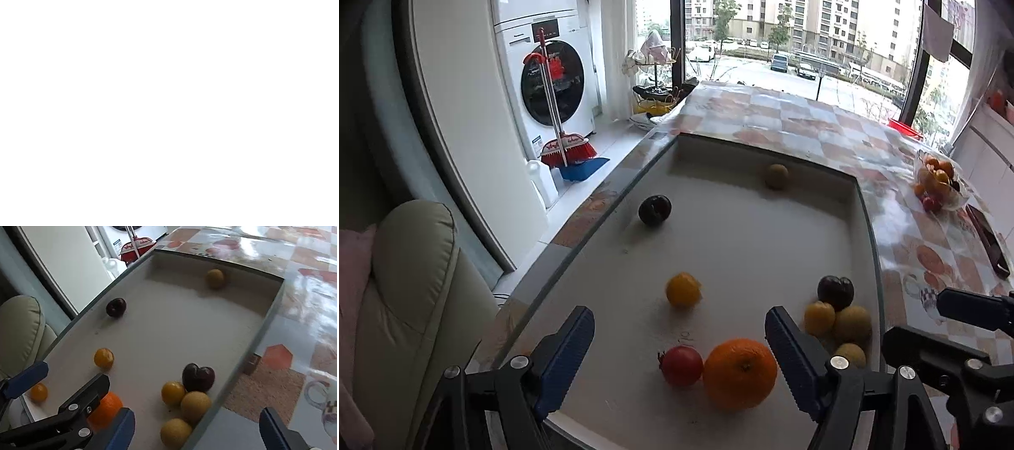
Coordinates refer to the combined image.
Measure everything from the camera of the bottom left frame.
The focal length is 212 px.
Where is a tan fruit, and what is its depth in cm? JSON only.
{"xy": [196, 405], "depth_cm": 16.3}
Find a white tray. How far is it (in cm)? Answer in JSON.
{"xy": [253, 340], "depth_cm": 18.1}
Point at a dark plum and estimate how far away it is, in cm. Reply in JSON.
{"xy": [198, 377], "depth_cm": 17.7}
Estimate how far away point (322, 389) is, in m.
0.174
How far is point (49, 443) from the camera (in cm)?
9.1
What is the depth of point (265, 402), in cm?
18.0
